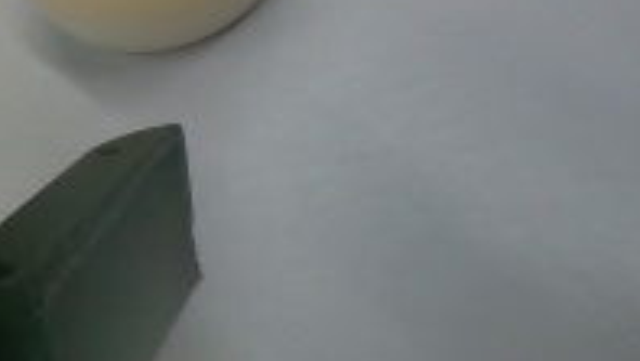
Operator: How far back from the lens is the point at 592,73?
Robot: 15.2 centimetres
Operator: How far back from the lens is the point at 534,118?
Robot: 15.0 centimetres
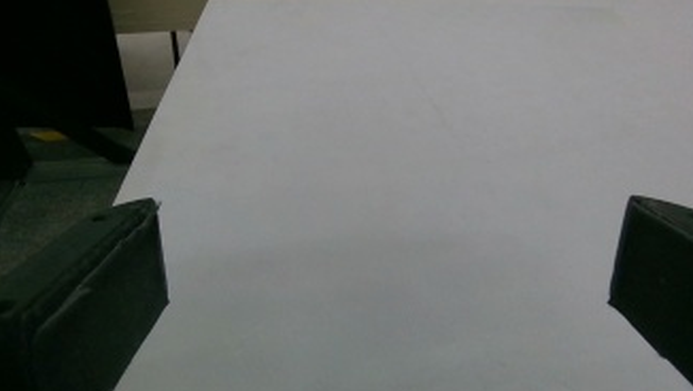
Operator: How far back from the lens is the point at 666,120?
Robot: 24.5 centimetres
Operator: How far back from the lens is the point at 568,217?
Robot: 18.8 centimetres
